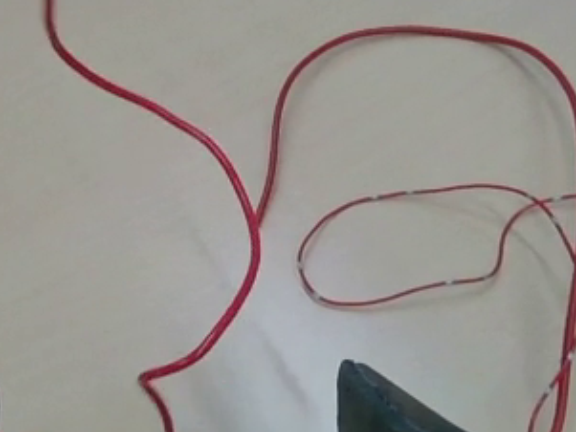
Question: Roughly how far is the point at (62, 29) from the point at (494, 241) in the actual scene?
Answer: ~251 mm

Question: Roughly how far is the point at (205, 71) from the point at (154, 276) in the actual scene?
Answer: ~114 mm

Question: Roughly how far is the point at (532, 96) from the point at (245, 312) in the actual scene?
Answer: ~154 mm

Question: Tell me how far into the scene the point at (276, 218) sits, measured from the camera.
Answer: ~321 mm

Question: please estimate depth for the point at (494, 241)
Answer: ~303 mm

